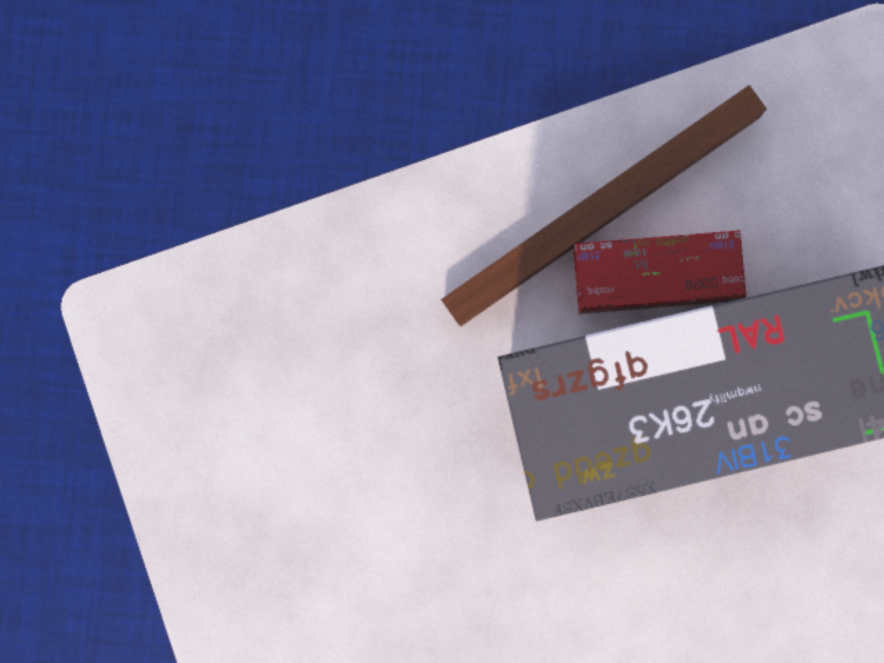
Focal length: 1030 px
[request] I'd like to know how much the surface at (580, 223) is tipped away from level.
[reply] roughly 0°
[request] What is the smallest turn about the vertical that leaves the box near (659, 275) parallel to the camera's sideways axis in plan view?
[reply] roughly 4°
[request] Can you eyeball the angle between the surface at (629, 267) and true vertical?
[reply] roughly 90°
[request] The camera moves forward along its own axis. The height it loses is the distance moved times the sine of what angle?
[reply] roughly 84°
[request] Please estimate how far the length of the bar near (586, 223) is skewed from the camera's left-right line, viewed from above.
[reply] roughly 35°
